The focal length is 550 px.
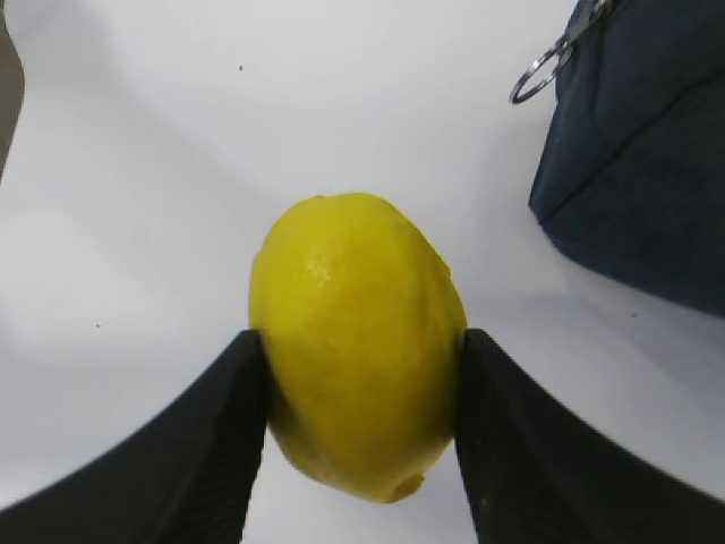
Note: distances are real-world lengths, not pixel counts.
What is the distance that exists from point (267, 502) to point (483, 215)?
0.161 meters

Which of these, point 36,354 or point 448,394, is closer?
point 448,394

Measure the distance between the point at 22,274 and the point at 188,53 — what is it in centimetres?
14.1

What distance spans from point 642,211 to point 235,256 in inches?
6.84

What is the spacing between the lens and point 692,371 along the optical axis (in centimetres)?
25.1

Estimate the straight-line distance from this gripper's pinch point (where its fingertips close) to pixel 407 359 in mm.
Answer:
18

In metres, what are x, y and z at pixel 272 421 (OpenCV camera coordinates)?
(-0.020, 0.037, 0.120)

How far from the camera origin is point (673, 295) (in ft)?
0.757

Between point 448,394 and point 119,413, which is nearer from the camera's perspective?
point 448,394

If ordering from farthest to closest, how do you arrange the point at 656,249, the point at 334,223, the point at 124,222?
the point at 124,222 > the point at 656,249 > the point at 334,223

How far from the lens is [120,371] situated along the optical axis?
9.69 inches

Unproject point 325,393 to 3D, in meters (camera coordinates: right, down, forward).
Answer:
(-0.008, 0.027, 0.106)

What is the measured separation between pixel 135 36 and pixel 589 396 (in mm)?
295

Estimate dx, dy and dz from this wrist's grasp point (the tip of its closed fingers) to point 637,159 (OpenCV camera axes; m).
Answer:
(0.080, -0.052, 0.042)

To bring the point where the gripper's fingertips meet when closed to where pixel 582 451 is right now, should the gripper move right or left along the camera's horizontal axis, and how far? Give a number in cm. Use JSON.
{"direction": "right", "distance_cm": 3.0}

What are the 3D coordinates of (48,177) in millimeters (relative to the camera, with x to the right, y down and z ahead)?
(-157, -37, 278)

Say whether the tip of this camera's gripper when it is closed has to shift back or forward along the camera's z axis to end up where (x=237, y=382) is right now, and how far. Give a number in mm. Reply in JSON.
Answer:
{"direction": "back", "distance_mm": 27}

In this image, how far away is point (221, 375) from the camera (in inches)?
3.74

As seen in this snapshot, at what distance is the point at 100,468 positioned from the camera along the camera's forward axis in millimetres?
70

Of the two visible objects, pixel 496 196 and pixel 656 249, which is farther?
pixel 496 196

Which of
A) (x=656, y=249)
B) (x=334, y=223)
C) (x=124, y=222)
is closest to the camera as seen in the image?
(x=334, y=223)

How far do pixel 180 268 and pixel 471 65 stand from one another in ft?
0.605

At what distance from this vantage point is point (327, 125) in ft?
0.947

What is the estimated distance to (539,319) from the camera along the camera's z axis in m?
0.257

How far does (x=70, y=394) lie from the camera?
0.243 meters

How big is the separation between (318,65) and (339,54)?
0.013 meters

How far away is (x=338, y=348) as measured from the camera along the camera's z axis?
104 mm
